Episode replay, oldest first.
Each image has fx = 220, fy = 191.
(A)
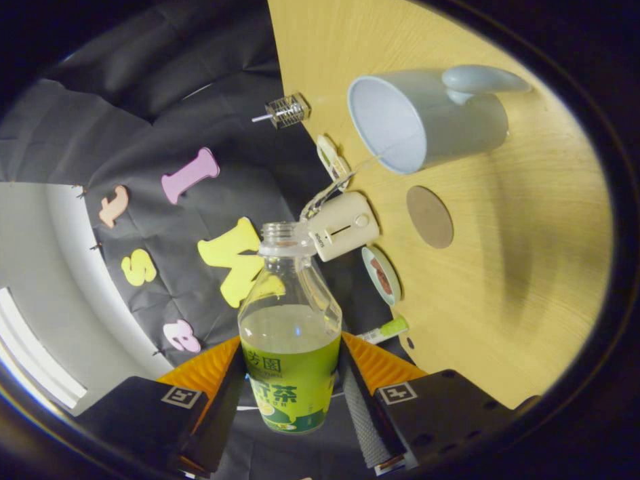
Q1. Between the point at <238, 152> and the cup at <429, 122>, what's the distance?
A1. around 0.823m

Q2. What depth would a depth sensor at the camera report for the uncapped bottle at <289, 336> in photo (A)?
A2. around 0.098m

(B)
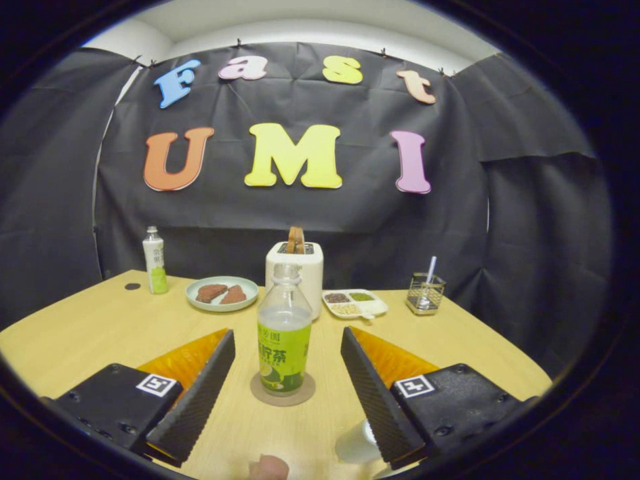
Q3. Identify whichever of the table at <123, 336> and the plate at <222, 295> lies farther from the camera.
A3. the plate

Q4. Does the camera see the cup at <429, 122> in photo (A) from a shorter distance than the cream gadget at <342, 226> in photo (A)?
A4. yes

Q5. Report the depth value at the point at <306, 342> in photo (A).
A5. around 0.099m

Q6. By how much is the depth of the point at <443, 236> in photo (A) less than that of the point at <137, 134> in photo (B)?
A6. 0.311m

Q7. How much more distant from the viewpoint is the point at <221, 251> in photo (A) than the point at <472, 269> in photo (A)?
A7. around 0.560m

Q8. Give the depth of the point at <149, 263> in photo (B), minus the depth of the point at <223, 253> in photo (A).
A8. -0.337m

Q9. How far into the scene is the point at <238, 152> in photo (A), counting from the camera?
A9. around 0.740m

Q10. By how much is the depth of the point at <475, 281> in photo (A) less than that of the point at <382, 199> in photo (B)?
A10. 0.536m

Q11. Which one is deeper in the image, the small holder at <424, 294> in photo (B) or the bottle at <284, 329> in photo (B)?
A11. the small holder

